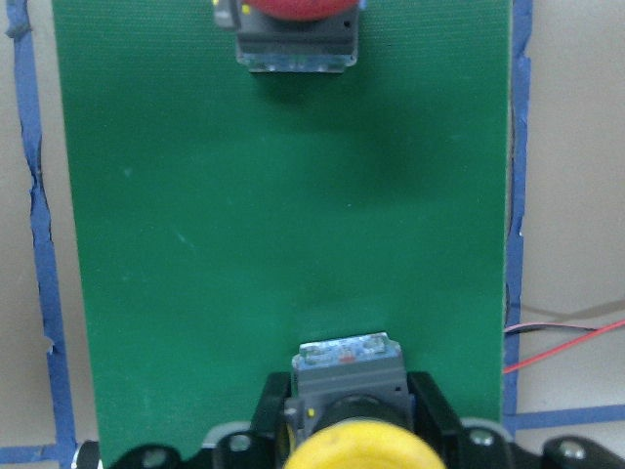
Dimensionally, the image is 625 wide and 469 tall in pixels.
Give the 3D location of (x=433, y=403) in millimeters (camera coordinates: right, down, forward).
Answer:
(34, 48, 131)

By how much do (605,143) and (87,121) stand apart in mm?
237

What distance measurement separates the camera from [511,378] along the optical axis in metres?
0.246

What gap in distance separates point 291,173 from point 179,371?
81mm

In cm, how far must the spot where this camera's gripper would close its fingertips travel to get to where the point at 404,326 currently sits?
3.2

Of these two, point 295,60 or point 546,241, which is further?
point 546,241

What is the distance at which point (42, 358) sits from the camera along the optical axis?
230mm

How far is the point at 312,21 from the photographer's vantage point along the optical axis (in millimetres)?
120

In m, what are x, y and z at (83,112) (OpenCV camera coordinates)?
(-0.074, -0.039, 0.146)

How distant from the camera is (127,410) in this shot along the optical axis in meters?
0.162

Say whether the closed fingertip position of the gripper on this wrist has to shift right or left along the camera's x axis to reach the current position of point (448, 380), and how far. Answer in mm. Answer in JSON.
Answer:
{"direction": "right", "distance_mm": 38}

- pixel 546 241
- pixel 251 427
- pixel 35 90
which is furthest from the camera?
pixel 546 241

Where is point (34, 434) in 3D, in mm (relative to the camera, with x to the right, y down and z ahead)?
(-146, 104, 236)

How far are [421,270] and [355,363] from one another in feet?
0.138

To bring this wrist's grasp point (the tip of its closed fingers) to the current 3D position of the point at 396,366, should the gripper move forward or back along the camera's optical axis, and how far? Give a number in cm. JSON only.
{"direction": "back", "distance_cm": 1.9}

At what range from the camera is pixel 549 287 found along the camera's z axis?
24.0 cm

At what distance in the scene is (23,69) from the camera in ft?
0.690

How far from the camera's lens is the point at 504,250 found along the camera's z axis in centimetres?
16.1

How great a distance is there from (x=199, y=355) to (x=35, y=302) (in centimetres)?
11.8

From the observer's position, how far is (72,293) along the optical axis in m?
0.227

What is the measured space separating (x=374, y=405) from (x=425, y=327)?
0.142ft

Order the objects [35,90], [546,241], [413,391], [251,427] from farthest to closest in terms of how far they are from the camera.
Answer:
[546,241]
[35,90]
[413,391]
[251,427]

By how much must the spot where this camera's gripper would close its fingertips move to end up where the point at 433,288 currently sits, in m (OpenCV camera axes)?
(0.030, -0.038, 0.002)

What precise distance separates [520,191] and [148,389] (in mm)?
195

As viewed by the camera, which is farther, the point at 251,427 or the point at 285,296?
the point at 285,296

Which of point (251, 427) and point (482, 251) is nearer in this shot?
point (251, 427)

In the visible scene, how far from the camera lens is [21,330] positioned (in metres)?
0.228
